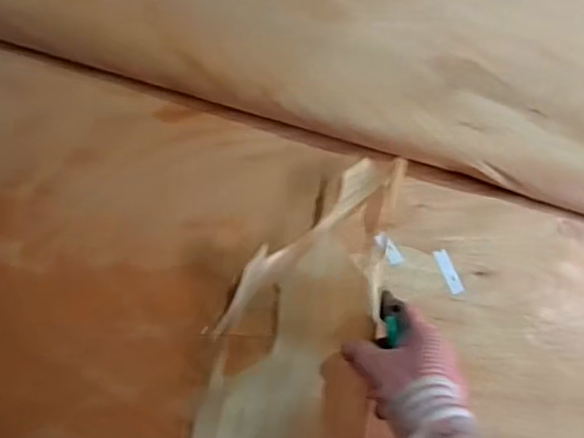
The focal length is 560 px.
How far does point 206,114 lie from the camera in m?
0.635

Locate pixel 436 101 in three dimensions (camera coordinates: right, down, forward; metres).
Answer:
(0.154, -0.125, 0.598)

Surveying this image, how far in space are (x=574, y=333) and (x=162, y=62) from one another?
503 mm

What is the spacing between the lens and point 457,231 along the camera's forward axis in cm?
58.5

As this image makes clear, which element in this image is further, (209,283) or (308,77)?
(308,77)

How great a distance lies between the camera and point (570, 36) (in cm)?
69.0

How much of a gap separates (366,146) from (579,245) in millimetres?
242

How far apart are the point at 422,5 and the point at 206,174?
336 millimetres

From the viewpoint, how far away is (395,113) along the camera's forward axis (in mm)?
590

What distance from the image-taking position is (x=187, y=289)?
1.804ft

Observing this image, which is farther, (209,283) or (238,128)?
(238,128)

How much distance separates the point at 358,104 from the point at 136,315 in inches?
12.27

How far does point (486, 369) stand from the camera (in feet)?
1.708

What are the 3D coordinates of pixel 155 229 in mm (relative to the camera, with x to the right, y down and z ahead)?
(-141, 10, 579)

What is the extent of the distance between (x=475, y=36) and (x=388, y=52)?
0.373 ft

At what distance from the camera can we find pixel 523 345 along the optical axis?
20.87 inches

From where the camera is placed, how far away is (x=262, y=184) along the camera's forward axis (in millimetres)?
597

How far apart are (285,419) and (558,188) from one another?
352 millimetres

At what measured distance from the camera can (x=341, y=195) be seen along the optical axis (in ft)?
1.834

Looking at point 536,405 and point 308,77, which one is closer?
point 536,405

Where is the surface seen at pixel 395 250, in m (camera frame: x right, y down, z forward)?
(0.105, 0.032, 0.567)
